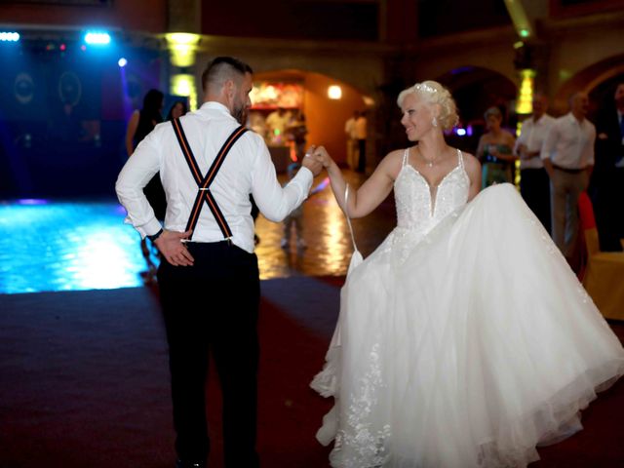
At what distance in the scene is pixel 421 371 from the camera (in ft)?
10.9

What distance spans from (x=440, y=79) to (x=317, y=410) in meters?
15.6

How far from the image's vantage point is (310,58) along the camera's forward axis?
19391 mm

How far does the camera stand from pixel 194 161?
2924 mm

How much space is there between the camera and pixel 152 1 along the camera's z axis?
1791 cm

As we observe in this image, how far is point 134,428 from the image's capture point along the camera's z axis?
386cm

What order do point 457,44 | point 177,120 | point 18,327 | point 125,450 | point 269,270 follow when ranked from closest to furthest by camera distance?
point 177,120, point 125,450, point 18,327, point 269,270, point 457,44

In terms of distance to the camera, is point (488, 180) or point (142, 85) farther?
point (142, 85)

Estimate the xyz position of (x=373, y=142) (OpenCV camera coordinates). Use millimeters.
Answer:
(1503, -2213, 20422)

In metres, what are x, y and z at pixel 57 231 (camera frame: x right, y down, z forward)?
(-3.29, -0.03, 10.85)

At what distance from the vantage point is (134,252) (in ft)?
30.1

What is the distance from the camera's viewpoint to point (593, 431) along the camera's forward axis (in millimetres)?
3918

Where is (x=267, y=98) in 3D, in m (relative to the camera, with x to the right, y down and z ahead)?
(-1.29, -3.92, 24.44)

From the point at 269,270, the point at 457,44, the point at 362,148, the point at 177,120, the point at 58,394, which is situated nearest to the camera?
the point at 177,120

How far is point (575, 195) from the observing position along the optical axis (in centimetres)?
861

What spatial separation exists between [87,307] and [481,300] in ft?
12.9

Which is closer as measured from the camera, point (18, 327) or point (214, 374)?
point (214, 374)

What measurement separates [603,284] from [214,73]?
4.17 m

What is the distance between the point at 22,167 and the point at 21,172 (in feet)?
0.33

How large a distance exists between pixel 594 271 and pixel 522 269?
317 centimetres

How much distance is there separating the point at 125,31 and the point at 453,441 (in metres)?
16.0

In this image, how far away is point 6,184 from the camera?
56.3 ft

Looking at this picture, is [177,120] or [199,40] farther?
[199,40]
